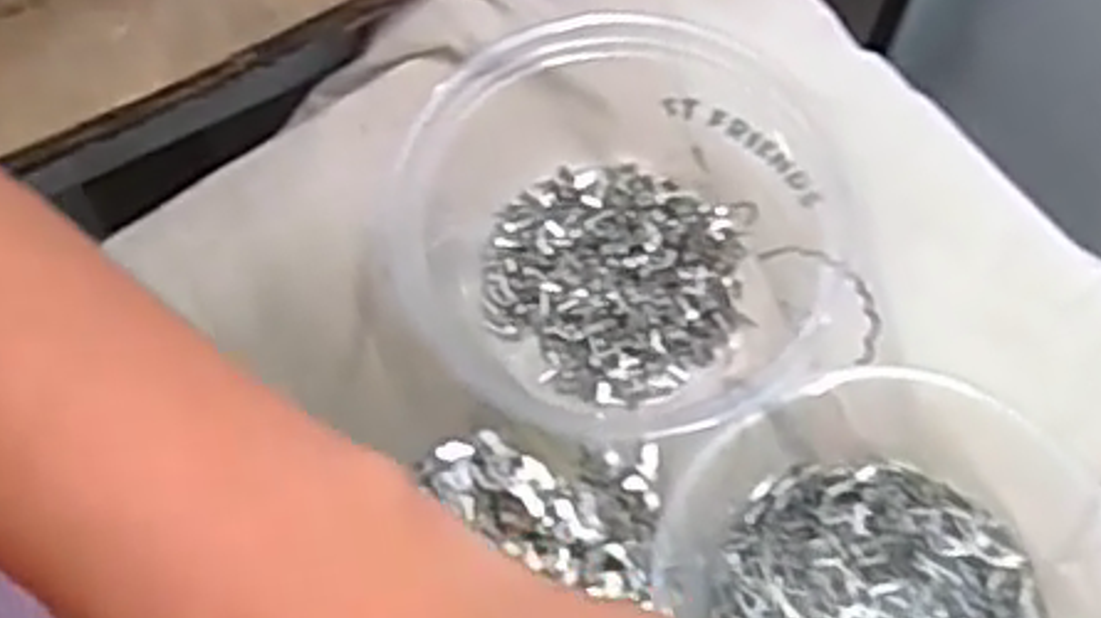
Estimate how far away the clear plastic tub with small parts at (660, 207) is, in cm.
43.5
